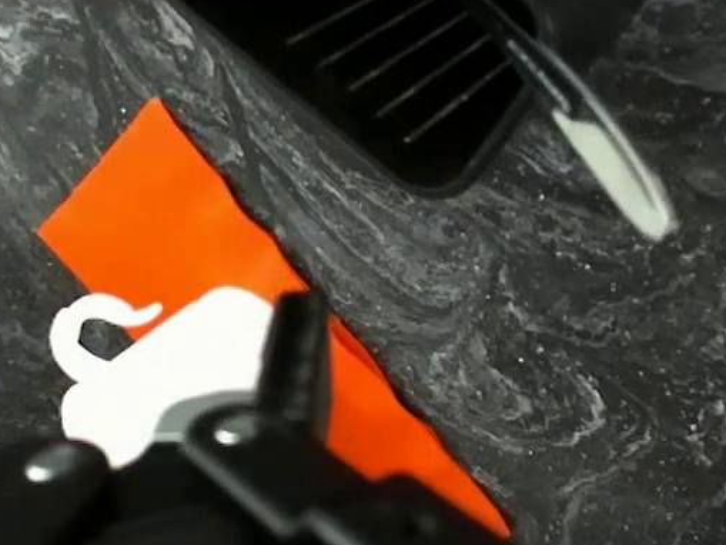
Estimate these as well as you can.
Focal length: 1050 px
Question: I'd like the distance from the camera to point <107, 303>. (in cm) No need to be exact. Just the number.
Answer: 47

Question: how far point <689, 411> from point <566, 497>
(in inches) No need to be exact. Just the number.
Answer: 3

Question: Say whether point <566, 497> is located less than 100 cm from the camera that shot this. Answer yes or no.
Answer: yes

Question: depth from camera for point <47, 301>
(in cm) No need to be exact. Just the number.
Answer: 58

